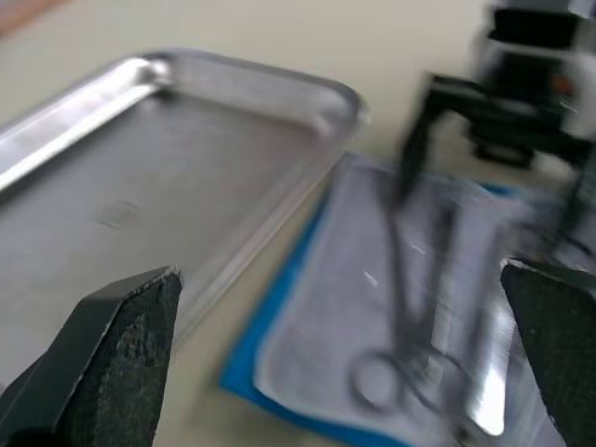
The surface at (510, 37) — depth? Use a full sentence.
Answer:
The camera depth at the surface at (510, 37) is 23.3 cm.
The surface at (46, 294) — depth? Use a full sentence.
Answer:
The camera depth at the surface at (46, 294) is 23.9 cm.
The surface at (489, 219) — depth? Use a full sentence.
Answer:
The camera depth at the surface at (489, 219) is 24.6 cm.
The surface at (223, 187) — depth? Use a full sentence.
Answer:
The camera depth at the surface at (223, 187) is 28.7 cm.
The surface at (499, 340) — depth? Use a full sentence.
Answer:
The camera depth at the surface at (499, 340) is 19.3 cm.
The surface at (474, 86) — depth? Use a full sentence.
Answer:
The camera depth at the surface at (474, 86) is 26.2 cm.
Find the distance between the surface at (367, 159) and the camera. Use a full sentence.
Answer:
The surface at (367, 159) has a depth from the camera of 28.8 cm.
Straight-line distance, the surface at (367, 159) to the surface at (489, 219)? Use a full sentence.
Answer:
A string stretched from the surface at (367, 159) to the surface at (489, 219) would measure 7.9 cm.
